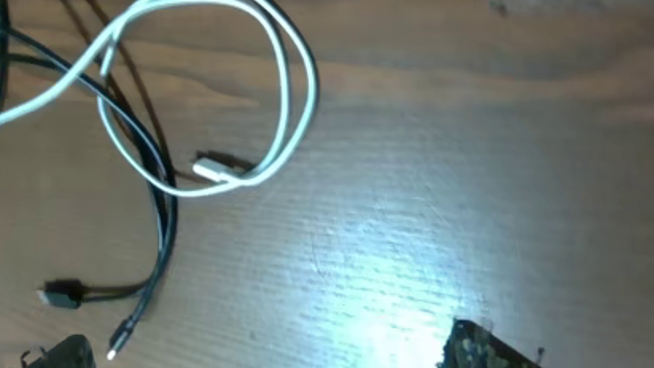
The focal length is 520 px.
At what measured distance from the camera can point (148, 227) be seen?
29.3 centimetres

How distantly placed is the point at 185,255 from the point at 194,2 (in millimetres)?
138

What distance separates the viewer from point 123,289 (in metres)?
0.315

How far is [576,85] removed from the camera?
201mm

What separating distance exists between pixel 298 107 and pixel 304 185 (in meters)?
0.037

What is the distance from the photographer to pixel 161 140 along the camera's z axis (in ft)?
0.899

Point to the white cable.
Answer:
(291, 53)

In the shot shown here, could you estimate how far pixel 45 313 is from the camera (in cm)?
35.2

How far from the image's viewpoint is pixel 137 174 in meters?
0.286

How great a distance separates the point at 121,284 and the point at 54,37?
155 millimetres

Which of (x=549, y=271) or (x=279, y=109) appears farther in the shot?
(x=279, y=109)

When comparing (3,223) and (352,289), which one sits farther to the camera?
(3,223)

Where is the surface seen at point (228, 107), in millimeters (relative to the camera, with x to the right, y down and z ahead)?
(-49, -38, 254)

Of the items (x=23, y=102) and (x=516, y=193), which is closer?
(x=516, y=193)

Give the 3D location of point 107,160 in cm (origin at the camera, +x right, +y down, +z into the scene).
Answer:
(-13.0, -1.4, 29.1)

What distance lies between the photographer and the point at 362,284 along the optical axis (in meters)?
0.253

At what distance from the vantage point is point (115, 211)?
0.984 ft

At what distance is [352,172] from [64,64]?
0.587 ft
